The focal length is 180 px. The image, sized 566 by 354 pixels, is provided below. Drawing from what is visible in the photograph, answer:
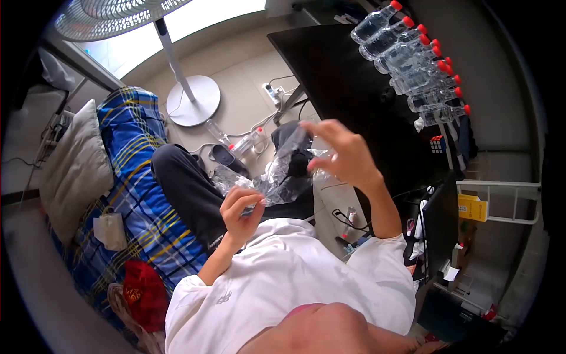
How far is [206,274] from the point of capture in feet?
1.311

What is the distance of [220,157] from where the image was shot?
3.441 feet

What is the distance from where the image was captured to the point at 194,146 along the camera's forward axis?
100.6cm

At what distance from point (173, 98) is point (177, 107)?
0.249 feet

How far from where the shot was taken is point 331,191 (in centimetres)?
122.2

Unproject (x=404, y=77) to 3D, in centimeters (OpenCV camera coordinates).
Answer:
(42.8, -37.8, 41.5)

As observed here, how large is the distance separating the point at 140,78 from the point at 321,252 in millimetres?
1826

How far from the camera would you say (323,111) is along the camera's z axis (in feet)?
1.649

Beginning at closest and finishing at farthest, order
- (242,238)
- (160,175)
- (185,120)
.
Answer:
(242,238), (160,175), (185,120)

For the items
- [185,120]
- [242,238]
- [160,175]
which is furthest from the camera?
[185,120]

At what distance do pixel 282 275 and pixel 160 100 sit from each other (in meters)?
1.814

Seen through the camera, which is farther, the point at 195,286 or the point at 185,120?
the point at 185,120

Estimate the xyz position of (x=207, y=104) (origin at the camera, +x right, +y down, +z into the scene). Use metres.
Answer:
(-0.427, -0.511, 0.965)

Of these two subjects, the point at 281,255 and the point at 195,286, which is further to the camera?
the point at 281,255

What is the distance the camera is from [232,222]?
0.329 meters

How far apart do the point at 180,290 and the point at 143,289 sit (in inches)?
13.92

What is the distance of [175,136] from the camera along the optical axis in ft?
3.180

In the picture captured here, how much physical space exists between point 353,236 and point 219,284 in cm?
110.5

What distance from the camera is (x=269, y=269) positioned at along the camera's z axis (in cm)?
41.1

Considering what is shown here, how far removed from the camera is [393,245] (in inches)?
13.17

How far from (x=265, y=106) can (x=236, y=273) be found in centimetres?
99.3

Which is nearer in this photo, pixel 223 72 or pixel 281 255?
pixel 281 255

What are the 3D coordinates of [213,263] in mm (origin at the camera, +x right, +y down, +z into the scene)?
(-156, 181, 396)
